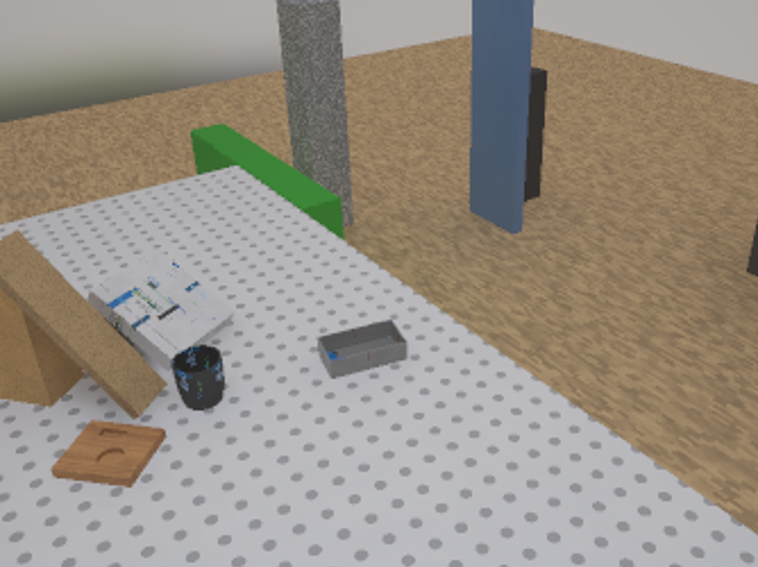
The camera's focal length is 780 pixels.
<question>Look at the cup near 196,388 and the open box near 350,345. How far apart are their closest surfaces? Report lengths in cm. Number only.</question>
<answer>12.7</answer>
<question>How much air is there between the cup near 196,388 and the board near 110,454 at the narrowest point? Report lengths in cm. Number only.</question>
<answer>4.8</answer>
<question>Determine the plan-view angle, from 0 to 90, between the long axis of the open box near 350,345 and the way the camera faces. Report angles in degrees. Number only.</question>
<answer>72</answer>
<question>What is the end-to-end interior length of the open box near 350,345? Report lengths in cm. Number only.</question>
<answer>10.2</answer>
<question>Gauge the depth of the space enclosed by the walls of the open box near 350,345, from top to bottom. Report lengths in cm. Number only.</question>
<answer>2.6</answer>
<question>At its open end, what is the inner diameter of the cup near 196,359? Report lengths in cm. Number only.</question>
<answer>5.4</answer>
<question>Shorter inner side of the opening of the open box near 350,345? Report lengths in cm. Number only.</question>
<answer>5.6</answer>
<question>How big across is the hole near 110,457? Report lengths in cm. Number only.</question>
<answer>3.0</answer>
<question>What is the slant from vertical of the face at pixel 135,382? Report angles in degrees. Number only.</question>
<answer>38</answer>
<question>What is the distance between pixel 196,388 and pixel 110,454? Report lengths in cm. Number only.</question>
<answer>11.6</answer>
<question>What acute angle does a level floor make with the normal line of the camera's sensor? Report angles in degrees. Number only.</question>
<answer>31</answer>
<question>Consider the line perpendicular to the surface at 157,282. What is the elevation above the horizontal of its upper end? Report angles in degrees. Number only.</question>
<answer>60</answer>
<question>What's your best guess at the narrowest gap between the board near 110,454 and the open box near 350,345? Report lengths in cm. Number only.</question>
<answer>20.8</answer>
